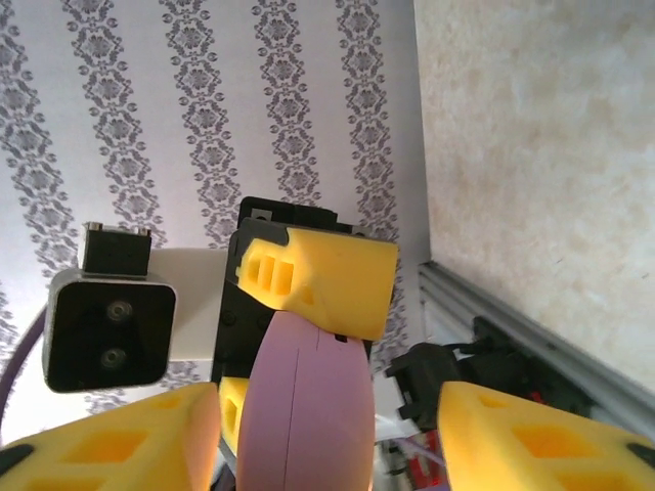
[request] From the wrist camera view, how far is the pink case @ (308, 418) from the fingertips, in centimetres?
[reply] About 1.7 cm.
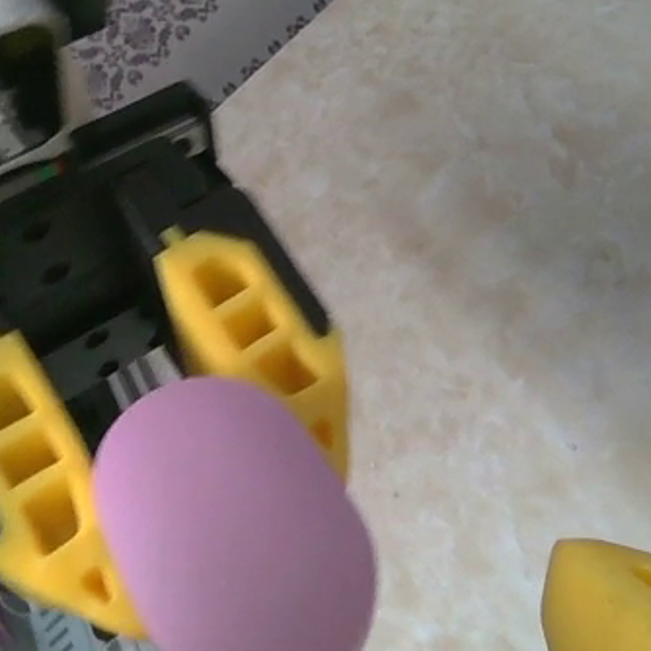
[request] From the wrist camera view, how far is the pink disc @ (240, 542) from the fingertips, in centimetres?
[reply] About 3.1 cm.
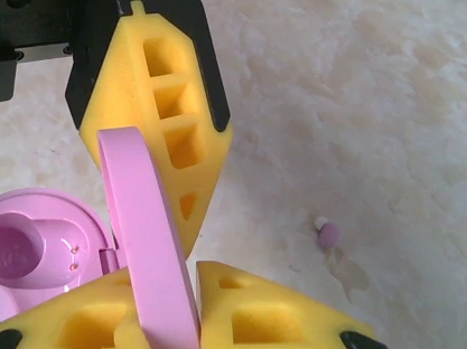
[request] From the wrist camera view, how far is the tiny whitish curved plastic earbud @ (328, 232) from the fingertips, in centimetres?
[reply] About 32.4 cm.
